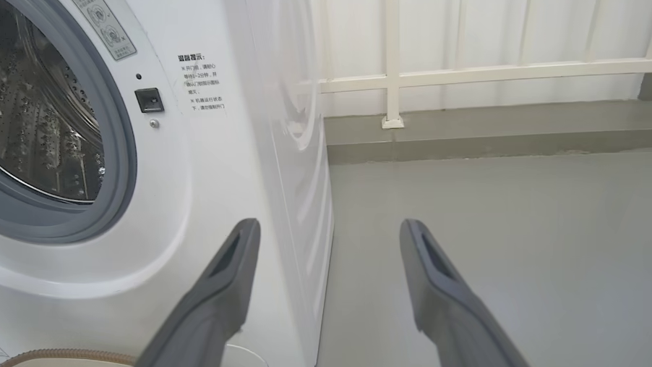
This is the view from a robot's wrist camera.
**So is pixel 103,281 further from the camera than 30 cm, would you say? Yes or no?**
Yes.

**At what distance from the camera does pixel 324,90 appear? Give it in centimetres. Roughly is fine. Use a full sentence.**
From the viewpoint of this photo, pixel 324,90 is 109 cm away.

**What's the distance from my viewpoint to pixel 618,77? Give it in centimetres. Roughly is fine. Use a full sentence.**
Pixel 618,77 has a depth from the camera of 107 cm.

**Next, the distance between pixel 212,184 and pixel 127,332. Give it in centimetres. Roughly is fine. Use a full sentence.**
The direct distance between pixel 212,184 and pixel 127,332 works out to 30 cm.

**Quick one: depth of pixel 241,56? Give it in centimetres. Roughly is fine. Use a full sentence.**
The distance between the lens and pixel 241,56 is 29 cm.

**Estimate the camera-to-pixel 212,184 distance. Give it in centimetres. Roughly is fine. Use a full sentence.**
Relative to the camera, pixel 212,184 sits at a depth of 34 cm.

